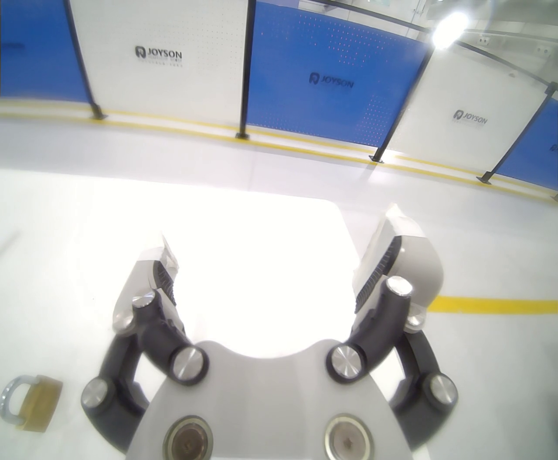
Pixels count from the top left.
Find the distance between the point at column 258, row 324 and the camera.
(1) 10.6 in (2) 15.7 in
(1)

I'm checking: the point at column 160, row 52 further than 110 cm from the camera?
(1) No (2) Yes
(2)

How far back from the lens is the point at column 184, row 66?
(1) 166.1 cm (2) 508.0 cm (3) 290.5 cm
(1)

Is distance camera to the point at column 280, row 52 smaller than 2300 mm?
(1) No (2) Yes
(2)

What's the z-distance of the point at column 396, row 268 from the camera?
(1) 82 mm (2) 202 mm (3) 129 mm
(1)

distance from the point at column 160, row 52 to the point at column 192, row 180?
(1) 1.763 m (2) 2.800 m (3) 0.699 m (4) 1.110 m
(4)

